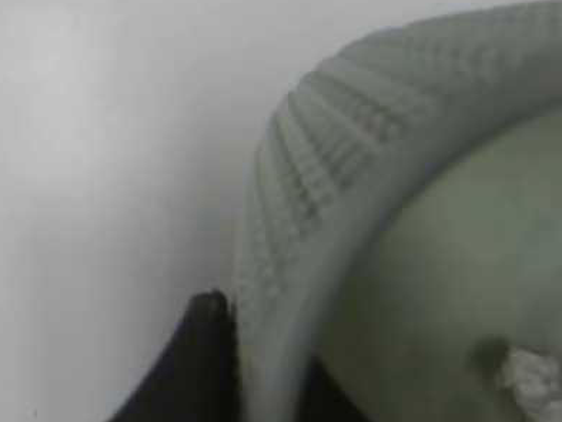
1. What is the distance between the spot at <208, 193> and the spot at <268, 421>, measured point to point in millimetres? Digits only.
153
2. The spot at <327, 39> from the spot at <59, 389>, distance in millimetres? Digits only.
147
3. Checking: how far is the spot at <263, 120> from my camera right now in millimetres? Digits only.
231
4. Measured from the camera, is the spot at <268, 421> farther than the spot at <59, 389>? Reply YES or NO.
NO
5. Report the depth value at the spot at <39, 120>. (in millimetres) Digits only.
220
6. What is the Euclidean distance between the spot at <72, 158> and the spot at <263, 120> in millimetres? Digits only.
64
